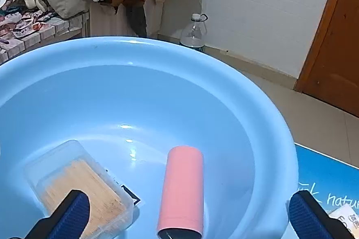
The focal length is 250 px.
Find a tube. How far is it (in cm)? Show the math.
Position in the image: (181, 195)
Edge pixels: (162, 194), (203, 195)
Size in pixels = √((203 - 162)² + (195 - 194)²) = 41 px
Real size ≈ 3.3 cm
Distance = focal length · real size / size in pixels = 250 · 3.3 / 41 = 20.1 cm
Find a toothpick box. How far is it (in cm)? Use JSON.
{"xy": [97, 185], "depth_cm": 19.8}
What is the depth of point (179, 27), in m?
1.600
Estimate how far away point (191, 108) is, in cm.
24.2
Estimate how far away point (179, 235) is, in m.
0.175
